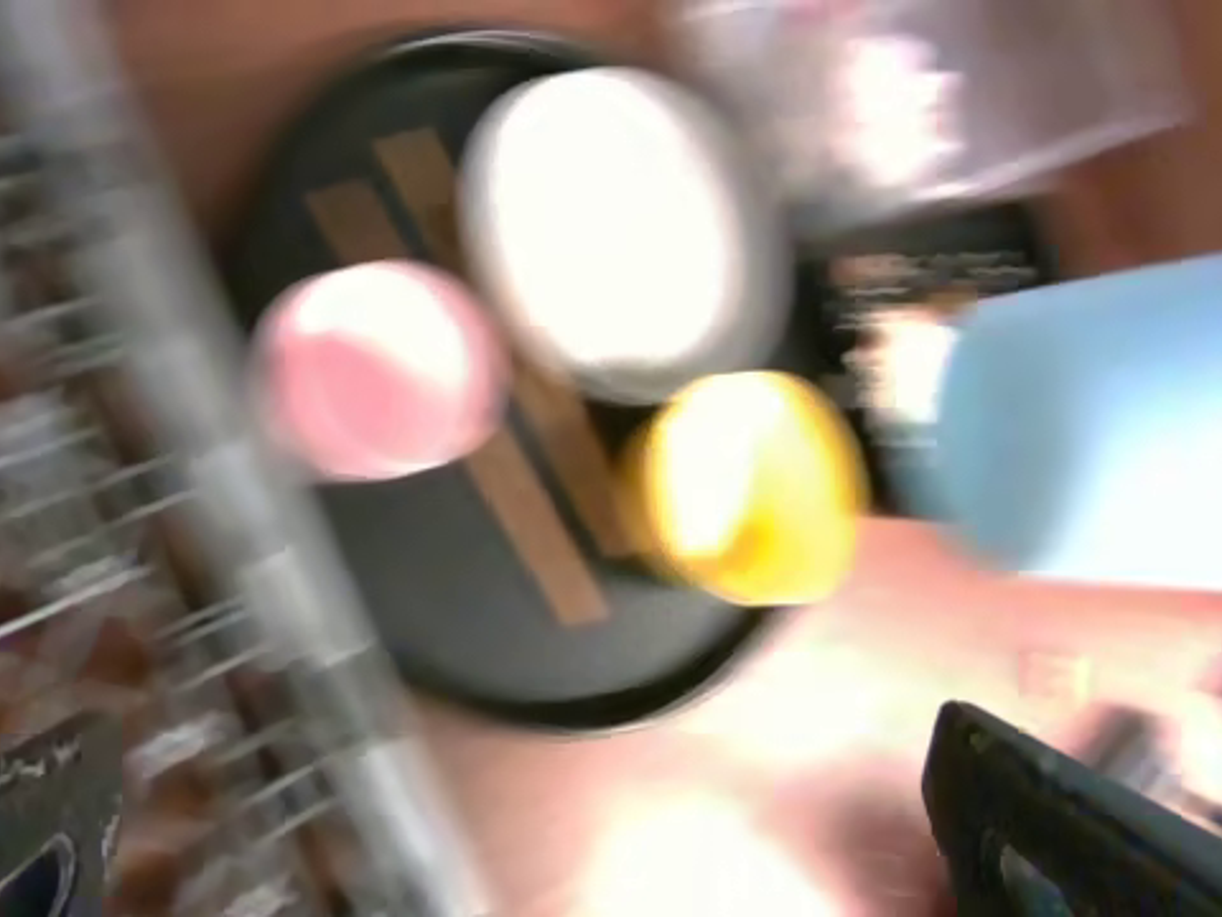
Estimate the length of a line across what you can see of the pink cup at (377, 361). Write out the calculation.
True size ≈ 7.6 cm
Endpoints: (351, 265), (408, 472)
Size in pixels = √((408 - 351)² + (472 - 265)²) = 215 px
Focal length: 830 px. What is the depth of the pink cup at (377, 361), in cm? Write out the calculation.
Depth = focal length × true size / size in pixels = 830 × 7.6 / 215 = 29.3 cm
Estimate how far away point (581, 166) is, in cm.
45.1
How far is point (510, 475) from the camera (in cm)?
40.5
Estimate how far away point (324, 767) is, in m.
0.33
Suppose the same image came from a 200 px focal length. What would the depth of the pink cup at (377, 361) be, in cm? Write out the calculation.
Depth = focal length × true size / size in pixels = 200 × 7.6 / 215 = 7.1 cm
